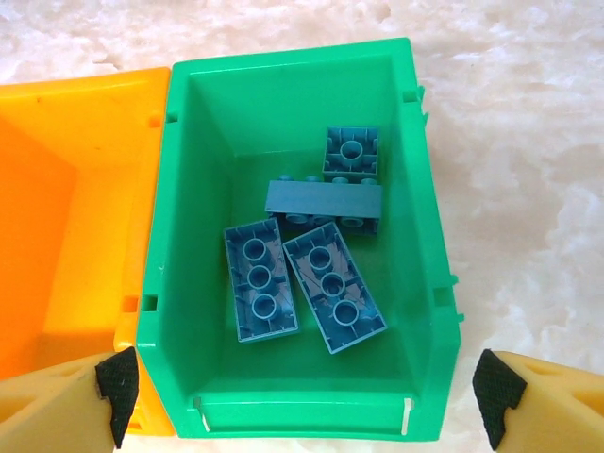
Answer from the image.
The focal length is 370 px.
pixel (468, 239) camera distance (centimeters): 21.8
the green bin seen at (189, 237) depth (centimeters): 17.4
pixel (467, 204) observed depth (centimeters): 22.6
